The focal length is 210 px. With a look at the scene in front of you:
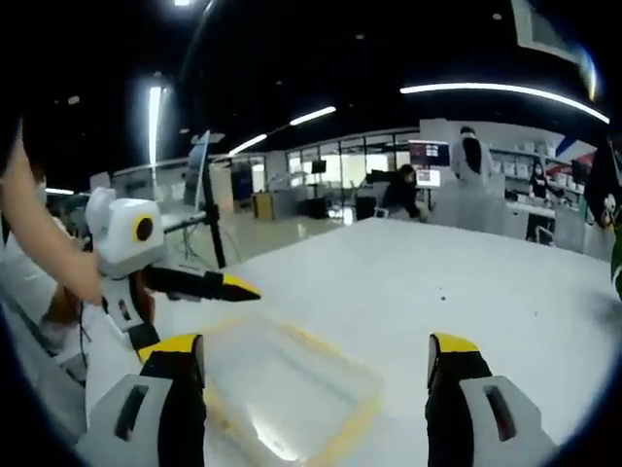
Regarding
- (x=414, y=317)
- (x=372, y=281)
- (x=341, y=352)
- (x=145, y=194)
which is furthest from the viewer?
(x=145, y=194)

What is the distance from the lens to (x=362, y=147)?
4898mm

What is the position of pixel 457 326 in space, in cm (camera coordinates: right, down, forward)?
(22.1, 13.3, 24.1)

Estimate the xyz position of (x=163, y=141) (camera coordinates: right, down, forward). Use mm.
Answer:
(-3557, -2332, 3501)

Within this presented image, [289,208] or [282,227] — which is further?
[289,208]

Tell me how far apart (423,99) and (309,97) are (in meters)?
2.592

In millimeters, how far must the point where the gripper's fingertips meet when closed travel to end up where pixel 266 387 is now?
144

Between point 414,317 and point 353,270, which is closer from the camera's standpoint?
point 414,317

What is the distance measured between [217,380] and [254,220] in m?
5.082

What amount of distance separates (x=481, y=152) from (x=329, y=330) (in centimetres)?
227.1

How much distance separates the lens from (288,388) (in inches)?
7.36

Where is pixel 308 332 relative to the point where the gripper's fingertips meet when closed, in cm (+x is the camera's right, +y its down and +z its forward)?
(-1.9, 8.1, 15.7)

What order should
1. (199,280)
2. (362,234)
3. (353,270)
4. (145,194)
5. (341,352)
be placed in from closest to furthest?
(199,280), (341,352), (353,270), (362,234), (145,194)

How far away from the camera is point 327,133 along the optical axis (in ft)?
16.310

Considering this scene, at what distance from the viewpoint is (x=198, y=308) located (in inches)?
13.43

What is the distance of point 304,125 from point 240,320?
5.702 meters

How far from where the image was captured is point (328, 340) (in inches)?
10.43

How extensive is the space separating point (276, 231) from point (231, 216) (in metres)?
1.897

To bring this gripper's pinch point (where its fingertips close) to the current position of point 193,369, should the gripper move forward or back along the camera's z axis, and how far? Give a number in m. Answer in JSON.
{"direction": "back", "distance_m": 0.061}

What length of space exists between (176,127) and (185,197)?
14.025ft

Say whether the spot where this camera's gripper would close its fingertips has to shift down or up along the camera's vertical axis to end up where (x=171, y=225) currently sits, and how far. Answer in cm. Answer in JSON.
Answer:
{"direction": "up", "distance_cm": 9.7}

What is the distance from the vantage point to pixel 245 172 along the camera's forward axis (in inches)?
194.41

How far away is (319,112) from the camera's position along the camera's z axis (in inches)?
151.68

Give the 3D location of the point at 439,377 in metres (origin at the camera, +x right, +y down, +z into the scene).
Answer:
(0.059, 0.064, 0.067)

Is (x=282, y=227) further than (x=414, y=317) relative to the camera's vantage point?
Yes

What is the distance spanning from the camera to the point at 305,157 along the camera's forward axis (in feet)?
16.862

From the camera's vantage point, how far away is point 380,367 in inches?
8.11
